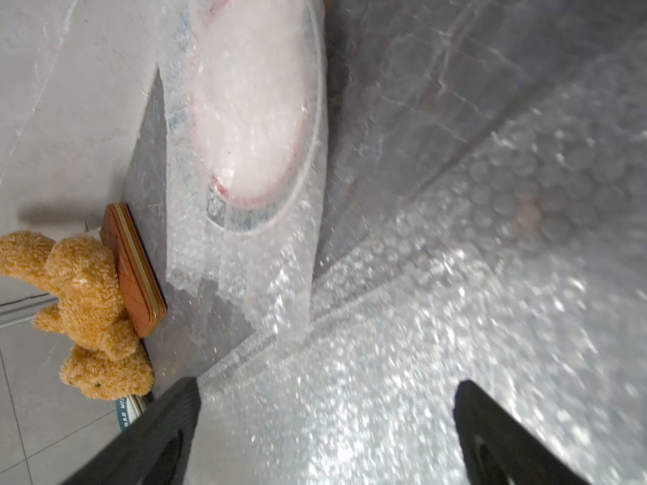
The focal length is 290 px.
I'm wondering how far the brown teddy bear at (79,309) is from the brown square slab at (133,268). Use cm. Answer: Approx. 12.3 centimeters
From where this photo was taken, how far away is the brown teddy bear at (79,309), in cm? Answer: Approx. 45.1 centimeters
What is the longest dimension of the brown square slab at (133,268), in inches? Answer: Approx. 7.7 inches
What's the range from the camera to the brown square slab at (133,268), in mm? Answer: Approx. 425 millimeters
